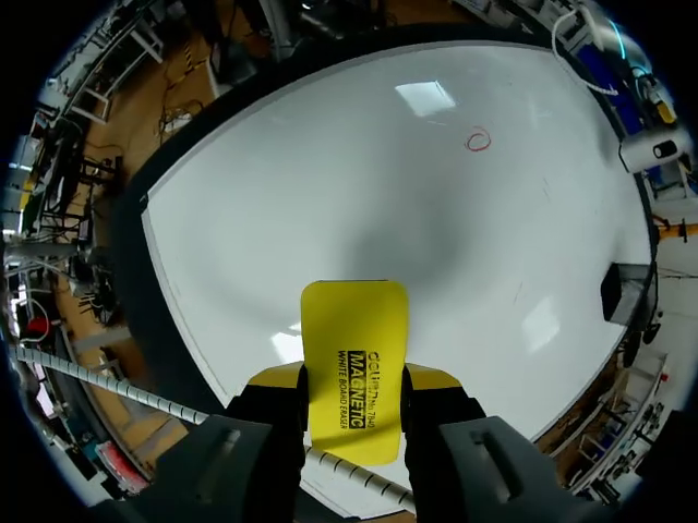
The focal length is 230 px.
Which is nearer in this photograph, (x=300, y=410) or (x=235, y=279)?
(x=300, y=410)

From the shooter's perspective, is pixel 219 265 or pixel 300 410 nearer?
pixel 300 410

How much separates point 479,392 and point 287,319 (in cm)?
21.4

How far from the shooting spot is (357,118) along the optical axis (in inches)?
7.54

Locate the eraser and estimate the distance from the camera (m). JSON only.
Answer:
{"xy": [356, 349], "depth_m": 0.092}

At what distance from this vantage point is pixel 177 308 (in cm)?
19.8

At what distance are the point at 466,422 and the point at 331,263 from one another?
0.525 feet

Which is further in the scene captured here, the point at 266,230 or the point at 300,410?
the point at 266,230

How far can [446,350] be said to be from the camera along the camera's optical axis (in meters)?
0.194

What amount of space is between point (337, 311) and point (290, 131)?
19.0 cm

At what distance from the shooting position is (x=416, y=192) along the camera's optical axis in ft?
0.631

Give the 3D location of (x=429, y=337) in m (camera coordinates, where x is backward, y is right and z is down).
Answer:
(-0.195, 0.068, 0.064)

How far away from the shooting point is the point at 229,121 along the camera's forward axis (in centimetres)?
19.4

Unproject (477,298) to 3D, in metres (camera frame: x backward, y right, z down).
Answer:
(-0.193, 0.115, 0.029)

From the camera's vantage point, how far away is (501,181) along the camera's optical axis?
0.625 feet

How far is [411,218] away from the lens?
0.193 m

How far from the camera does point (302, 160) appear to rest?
0.634 feet

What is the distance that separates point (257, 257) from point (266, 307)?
0.151 ft
